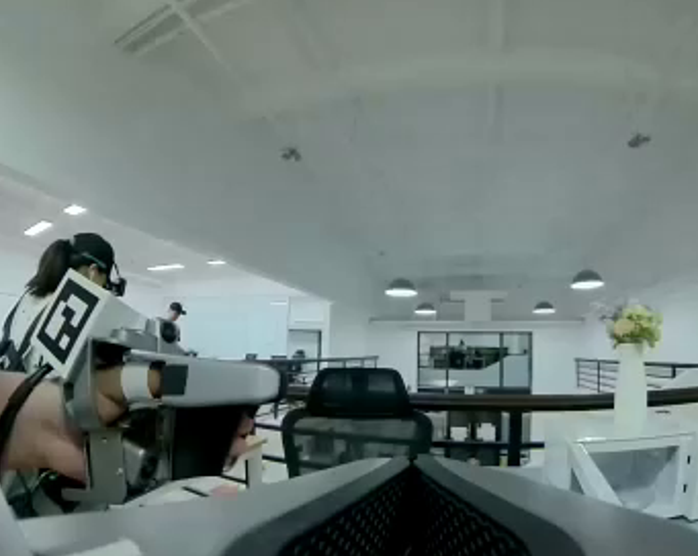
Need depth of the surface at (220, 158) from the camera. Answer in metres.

2.897 m.

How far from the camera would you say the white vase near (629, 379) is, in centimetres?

59.5 cm.

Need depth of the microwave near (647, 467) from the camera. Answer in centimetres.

50.9 cm.

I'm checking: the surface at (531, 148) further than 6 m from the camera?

No.

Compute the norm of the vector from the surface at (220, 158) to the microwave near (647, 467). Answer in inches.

140.3 in.

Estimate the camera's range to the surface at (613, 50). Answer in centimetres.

164.4 cm.

